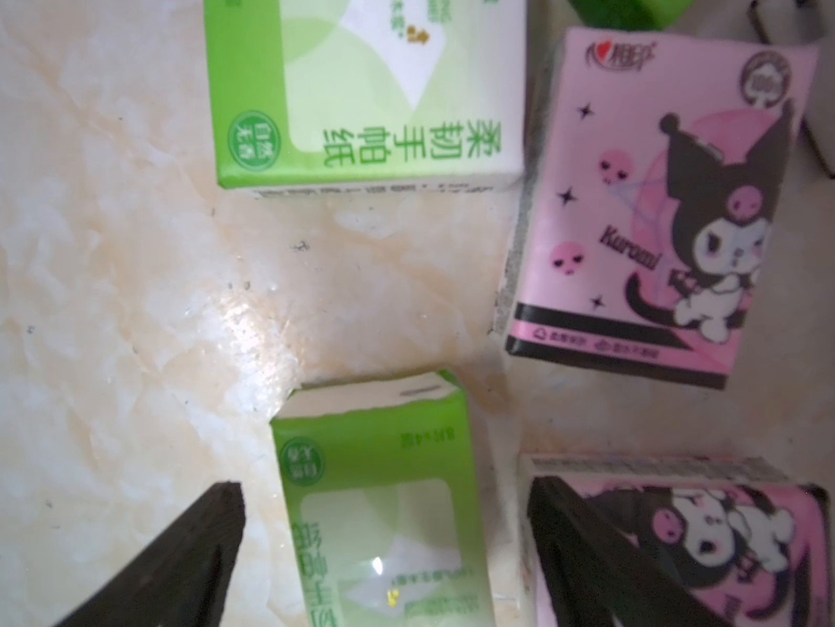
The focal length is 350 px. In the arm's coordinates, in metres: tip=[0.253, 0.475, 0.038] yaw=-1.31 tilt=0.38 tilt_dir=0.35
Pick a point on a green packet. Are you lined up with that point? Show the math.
Green packet: at (381, 521)
Going straight down, the gripper lands at: (380, 511)
Gap right in the picture ≈ 0.000 m
Gap up in the picture ≈ 0.000 m
Picture right, in the arm's axes = (cos(yaw), sin(yaw)) = (cos(-1.31), sin(-1.31)) = (0.258, -0.966)
Picture up, in the arm's axes = (-sin(yaw), cos(yaw)) = (0.966, 0.258)
Move = gap right · picture right + gap up · picture up = 0.000 · (0.258, -0.966) + 0.000 · (0.966, 0.258) = (0.000, 0.000) m
Target = tip + move = (0.253, 0.475) + (0.000, 0.000) = (0.253, 0.475) m
Distance to move = √(0.000² + 0.000²) = 0.000 m
Lined up (within 0.02 m)? 0.000 < 0.02, so yes
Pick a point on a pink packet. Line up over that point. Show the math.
Pink packet: at (691, 532)
Going straight down, the gripper lands at: (380, 511)
Gap right in the picture ≈ 0.082 m
Gap up in the picture ≈ -0.003 m
Picture right, in the arm's axes = (cos(yaw), sin(yaw)) = (cos(-1.31), sin(-1.31)) = (0.258, -0.966)
Picture up, in the arm's axes = (-sin(yaw), cos(yaw)) = (0.966, 0.258)
Move = gap right · picture right + gap up · picture up = 0.082 · (0.258, -0.966) + (-0.003) · (0.966, 0.258) = (0.018, -0.080) m
Target = tip + move = (0.253, 0.475) + (0.018, -0.080) = (0.271, 0.395) m
Distance to move = √(0.018² + (-0.080)²) = 0.082 m
Already lined up (within 0.02 m)? 0.082 ≥ 0.02, so no
